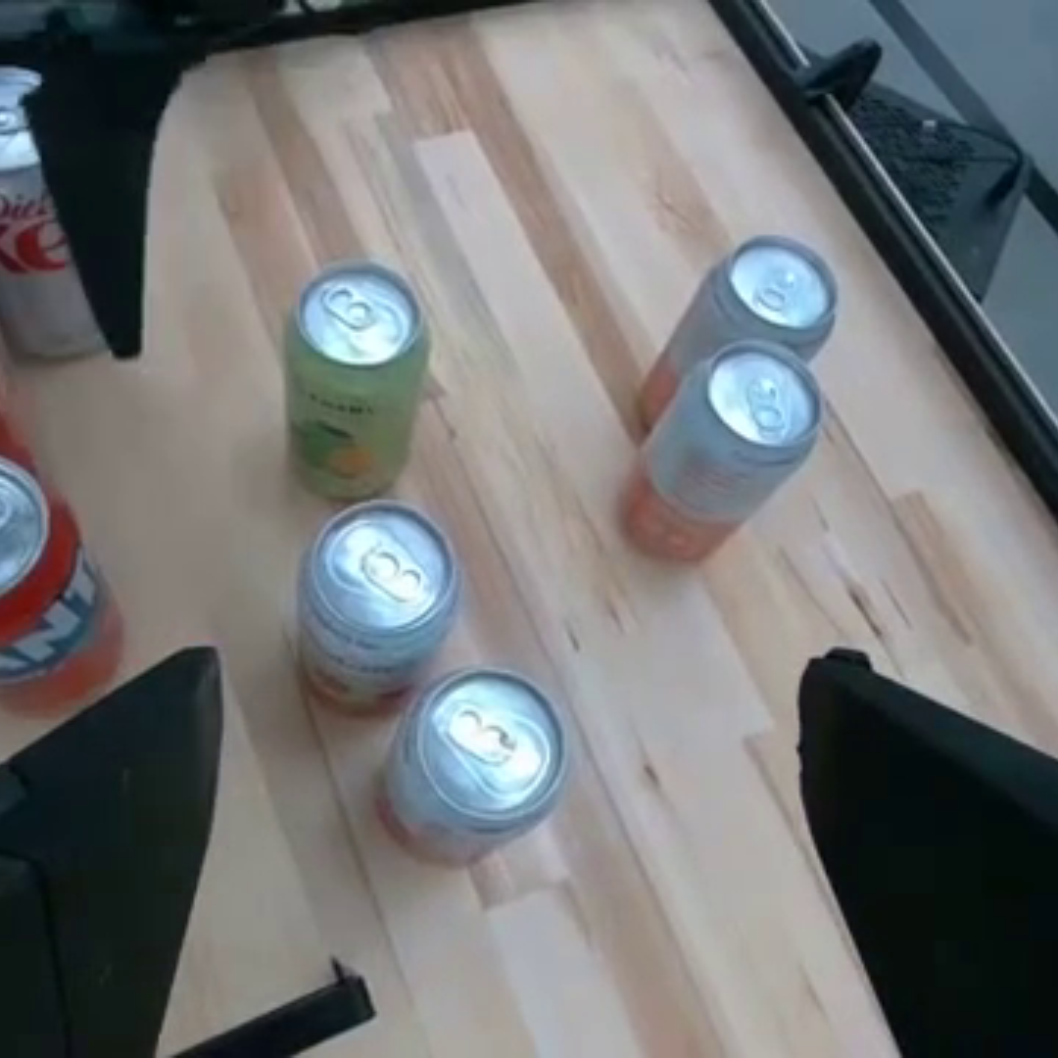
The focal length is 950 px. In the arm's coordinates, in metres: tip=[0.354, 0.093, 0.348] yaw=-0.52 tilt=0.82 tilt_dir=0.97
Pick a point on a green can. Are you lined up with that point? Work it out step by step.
Green can: at (362, 354)
Spot straight below the gripper: (389, 916)
Error right in the picture ≈ -0.022 m
Error up in the picture ≈ 0.215 m
Picture right, in the arm's axes = (cos(yaw), sin(yaw)) = (cos(-0.52), sin(-0.52)) = (0.868, -0.497)
Picture up, in the arm's axes = (-sin(yaw), cos(yaw)) = (0.497, 0.868)
Move = error right × picture right + error up × picture up = -0.022 × (0.868, -0.497) + 0.215 × (0.497, 0.868) = (0.088, 0.198) m
New position = tip + move = (0.354, 0.093) + (0.088, 0.198) = (0.442, 0.291) m
Length of the move = √(0.088² + 0.198²) = 0.217 m
Lined up (within 0.02 m)? 0.217 ≥ 0.02, so no
